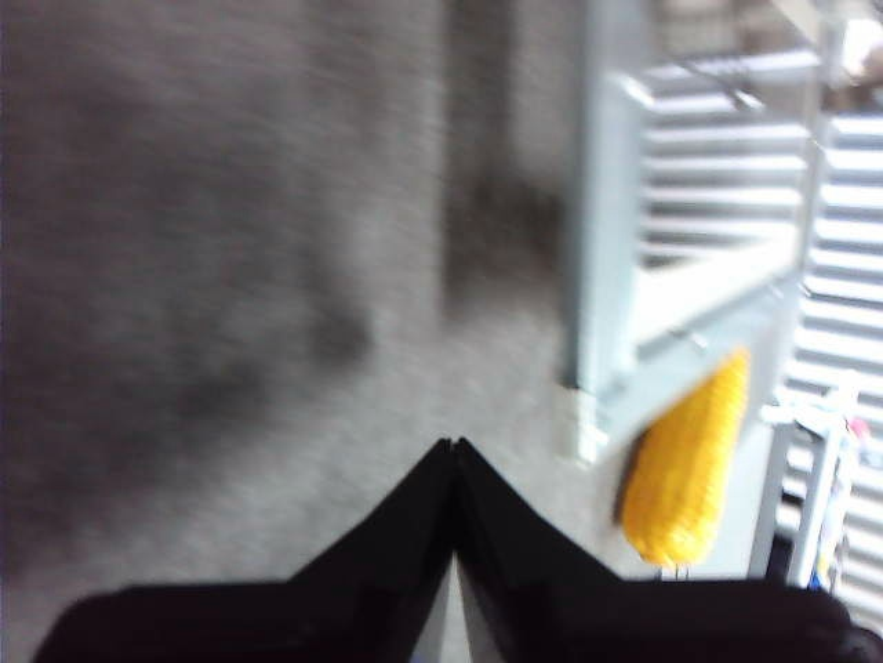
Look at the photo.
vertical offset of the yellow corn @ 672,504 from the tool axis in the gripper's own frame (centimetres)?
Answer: Move 10.6 cm down.
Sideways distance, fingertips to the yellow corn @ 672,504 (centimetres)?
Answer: Should be 10.1 cm right.
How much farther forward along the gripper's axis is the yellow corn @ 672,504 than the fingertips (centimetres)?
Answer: Estimated 14.0 cm.
